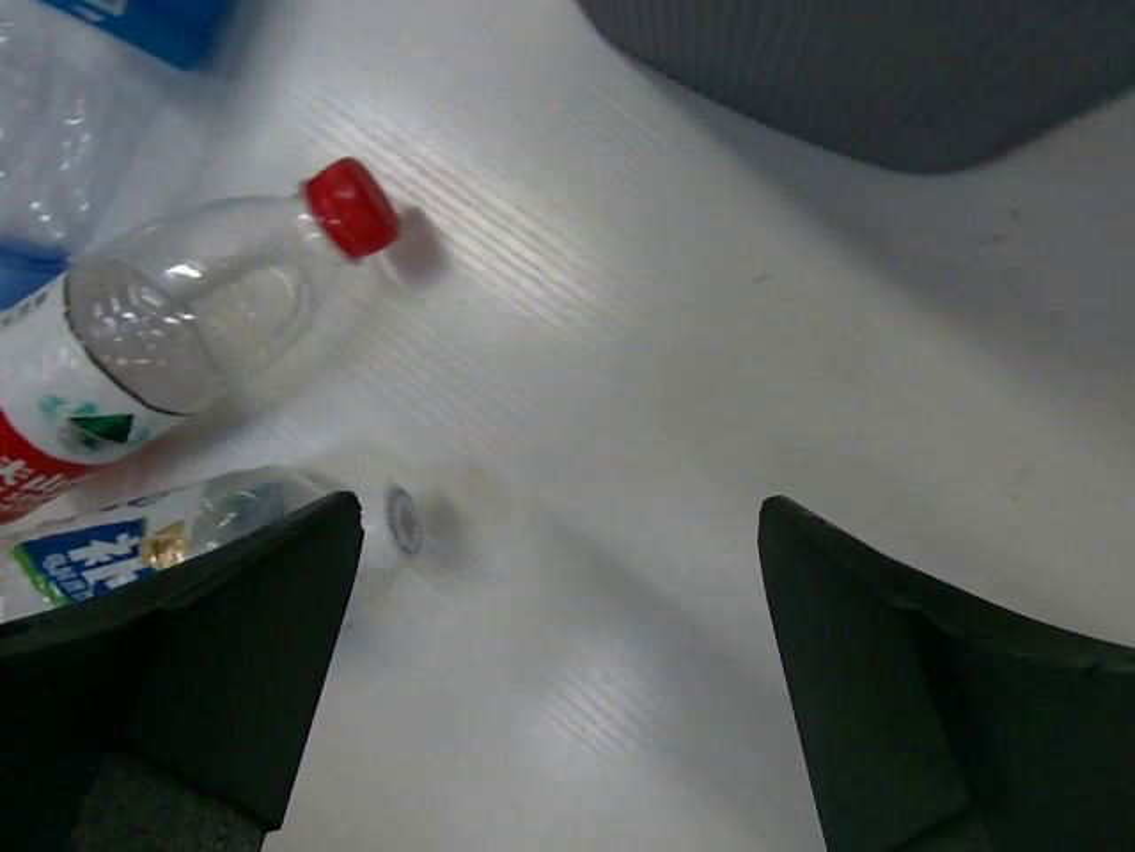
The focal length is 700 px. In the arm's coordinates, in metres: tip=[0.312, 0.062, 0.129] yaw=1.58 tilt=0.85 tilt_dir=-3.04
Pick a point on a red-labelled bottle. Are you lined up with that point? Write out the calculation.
Red-labelled bottle: at (160, 320)
Where the gripper would land if lowered vertically: (602, 463)
Gap right in the image: about -0.143 m
Gap up in the image: about 0.049 m
Image right, in the arm's axes = (cos(yaw), sin(yaw)) = (cos(1.58), sin(1.58)) = (-0.009, 1.000)
Image up, in the arm's axes = (-sin(yaw), cos(yaw)) = (-1.000, -0.009)
Move = gap right * image right + gap up * image up = -0.143 * (-0.009, 1.000) + 0.049 * (-1.000, -0.009) = (-0.048, -0.143) m
Goal = tip + move = (0.312, 0.062) + (-0.048, -0.143) = (0.264, -0.081) m
Distance to move = sqrt((-0.048)^2 + (-0.143)^2) = 0.151 m
Lined up (within 0.02 m)? 0.151 >= 0.02, so no
